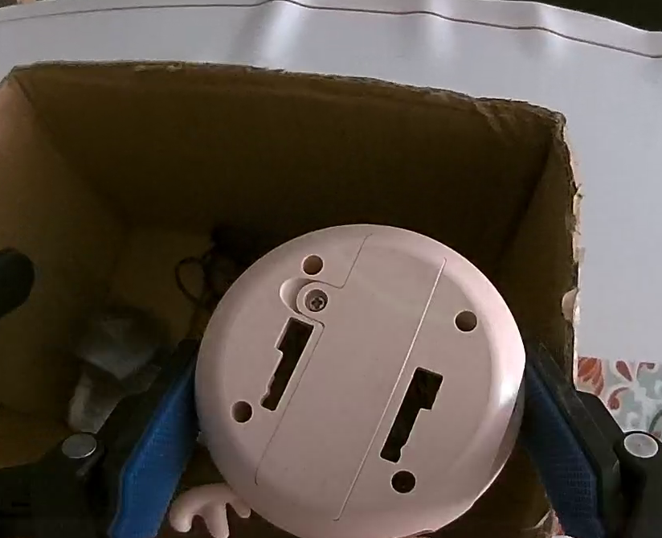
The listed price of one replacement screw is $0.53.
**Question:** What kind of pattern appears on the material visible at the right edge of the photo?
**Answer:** The material has a floral or leaf-like pattern in red and grey-green on a pale background.

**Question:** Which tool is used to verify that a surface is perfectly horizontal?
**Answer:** A spirit level

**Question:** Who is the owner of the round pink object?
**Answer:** The photo does not show who owns the round pink object, so this cannot be determined.

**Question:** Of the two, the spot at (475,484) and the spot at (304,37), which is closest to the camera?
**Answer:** spot at (475,484)

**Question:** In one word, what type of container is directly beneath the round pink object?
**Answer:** Box

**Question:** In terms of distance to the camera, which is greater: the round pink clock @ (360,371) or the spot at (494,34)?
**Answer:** spot at (494,34)

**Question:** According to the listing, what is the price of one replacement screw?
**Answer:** One replacement screw is priced at $0.53.

